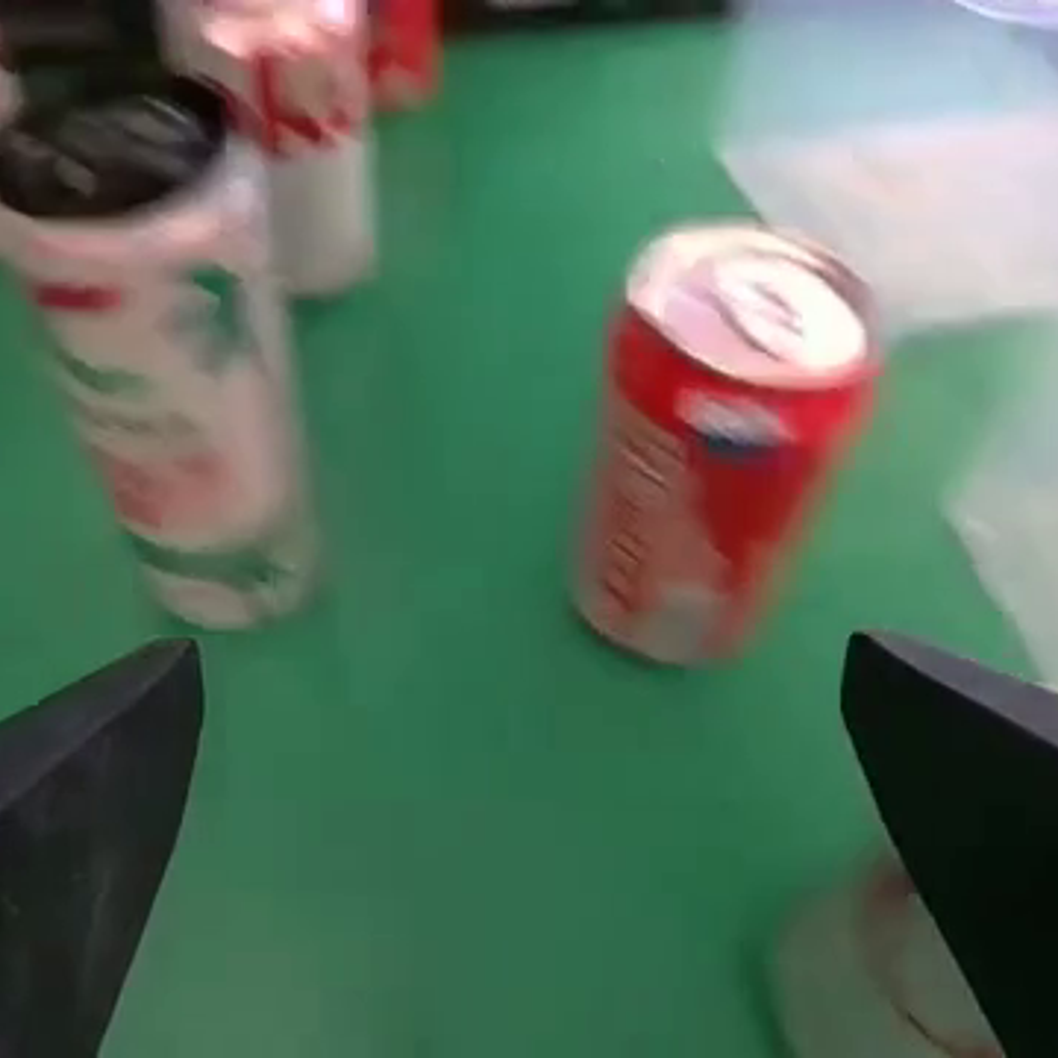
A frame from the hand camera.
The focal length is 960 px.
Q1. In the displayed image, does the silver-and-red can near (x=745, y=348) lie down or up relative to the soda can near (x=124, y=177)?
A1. down

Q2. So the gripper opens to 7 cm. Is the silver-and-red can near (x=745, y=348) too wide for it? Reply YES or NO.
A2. NO

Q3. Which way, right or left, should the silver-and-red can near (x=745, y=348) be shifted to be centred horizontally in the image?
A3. left

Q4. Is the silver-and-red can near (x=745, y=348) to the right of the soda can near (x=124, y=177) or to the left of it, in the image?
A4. right

